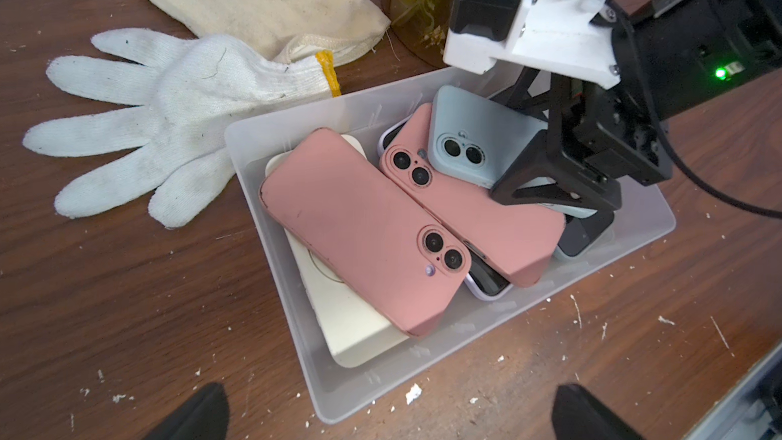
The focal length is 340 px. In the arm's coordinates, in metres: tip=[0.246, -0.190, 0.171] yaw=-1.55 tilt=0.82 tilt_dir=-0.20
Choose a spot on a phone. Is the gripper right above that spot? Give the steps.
Phone: at (391, 251)
Going straight down, the gripper lands at: (337, 340)
Offset right in the image ≈ 0.033 m
Offset up in the image ≈ 0.054 m
Image right, in the arm's axes = (cos(yaw), sin(yaw)) = (cos(-1.55), sin(-1.55)) = (0.021, -1.000)
Image up, in the arm's axes = (-sin(yaw), cos(yaw)) = (1.000, 0.021)
Move = offset right × image right + offset up × image up = 0.033 × (0.021, -1.000) + 0.054 × (1.000, 0.021) = (0.055, -0.032) m
Goal = tip + move = (0.246, -0.190) + (0.055, -0.032) = (0.301, -0.222) m
Length of the move = √(0.055² + (-0.032)²) = 0.064 m
Lined up (within 0.02 m)? 0.064 ≥ 0.02, so no
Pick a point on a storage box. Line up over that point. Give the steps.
Storage box: at (360, 113)
Going straight down, the gripper lands at: (337, 340)
Offset right in the image ≈ 0.010 m
Offset up in the image ≈ 0.156 m
Image right, in the arm's axes = (cos(yaw), sin(yaw)) = (cos(-1.55), sin(-1.55)) = (0.021, -1.000)
Image up, in the arm's axes = (-sin(yaw), cos(yaw)) = (1.000, 0.021)
Move = offset right × image right + offset up × image up = 0.010 × (0.021, -1.000) + 0.156 × (1.000, 0.021) = (0.156, -0.007) m
Goal = tip + move = (0.246, -0.190) + (0.156, -0.007) = (0.402, -0.197) m
Length of the move = √(0.156² + (-0.007)²) = 0.156 m
Lined up before moving (within 0.02 m)? 0.156 ≥ 0.02, so no
